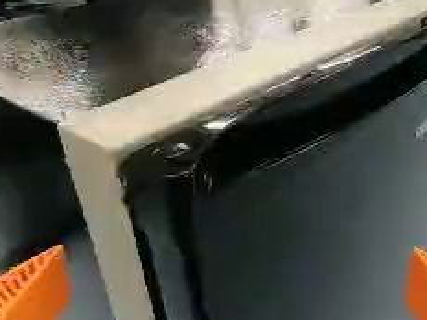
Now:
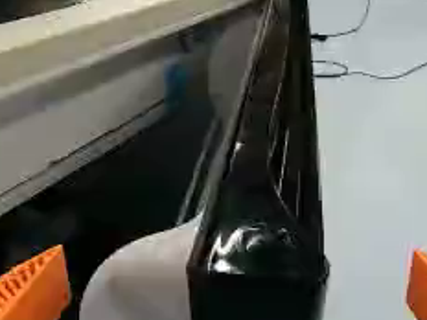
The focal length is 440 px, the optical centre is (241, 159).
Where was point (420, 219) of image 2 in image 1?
out of view
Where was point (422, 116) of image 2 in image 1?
out of view
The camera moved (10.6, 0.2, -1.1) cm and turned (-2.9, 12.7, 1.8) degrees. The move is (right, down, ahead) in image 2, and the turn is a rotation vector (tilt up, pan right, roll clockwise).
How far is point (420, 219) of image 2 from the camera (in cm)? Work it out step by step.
Same point in image 1: out of view, so can't triangulate
Depth by eye ≈ 138.8 cm
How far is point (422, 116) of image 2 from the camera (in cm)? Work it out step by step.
Same point in image 1: out of view, so can't triangulate
Depth by eye ≈ 202.7 cm
